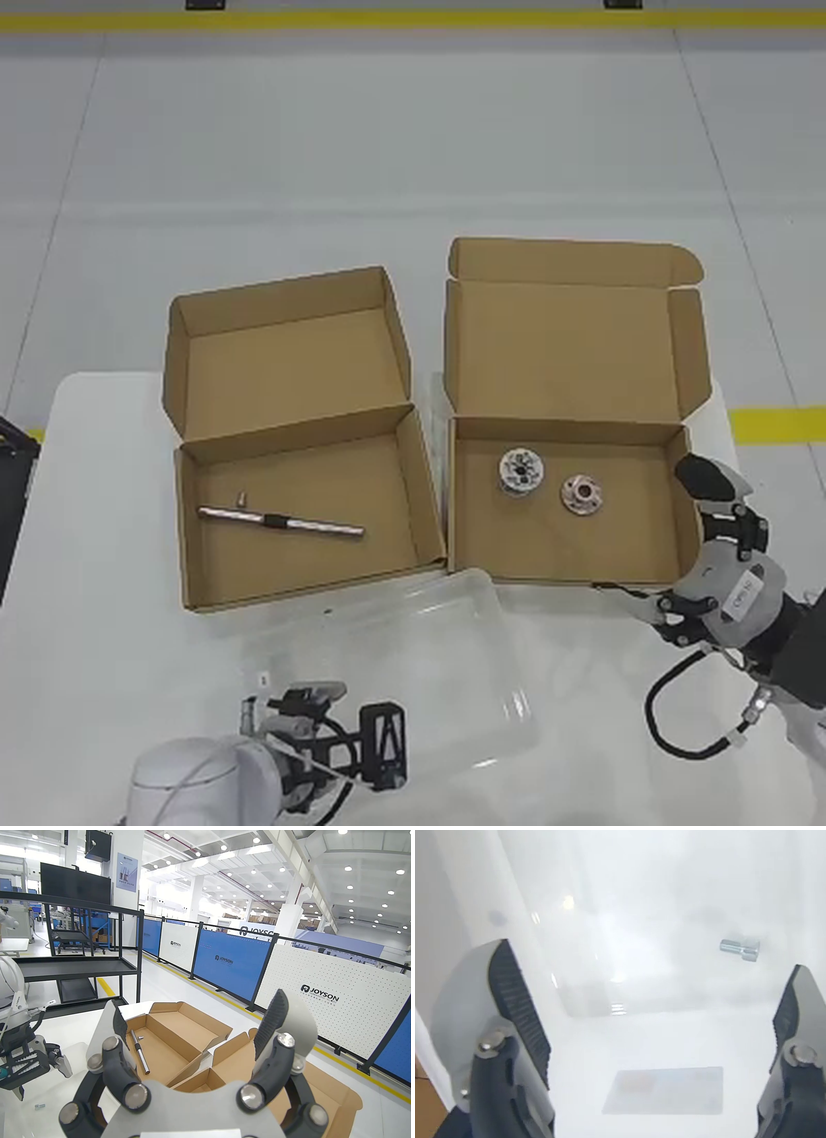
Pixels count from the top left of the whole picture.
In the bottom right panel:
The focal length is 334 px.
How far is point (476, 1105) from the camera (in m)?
0.08
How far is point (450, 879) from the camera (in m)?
0.20
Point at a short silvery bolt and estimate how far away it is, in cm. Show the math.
Pixel: (741, 948)
Endpoints: (719, 948), (758, 952)
Size in pixels = sqrt((758 - 719)^2 + (952 - 948)^2) = 39 px
Physical size ≈ 2.1 cm
Distance = focal length * physical size / size in pixels = 334 * 2.1 / 39 = 18.0 cm
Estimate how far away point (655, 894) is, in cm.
18.9
